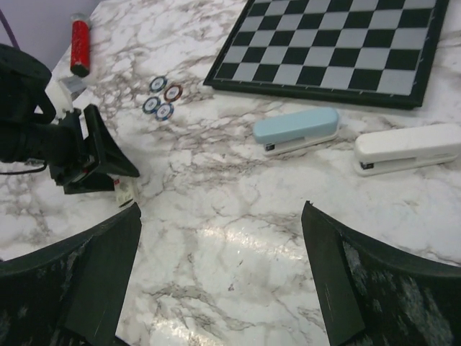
the chessboard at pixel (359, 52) left-right relation to gripper ... Right.
gap fingertips the stapler at pixel (287, 132) ... 22.0 centimeters.
gripper advance to level with the chessboard ... 29.2 centimeters.
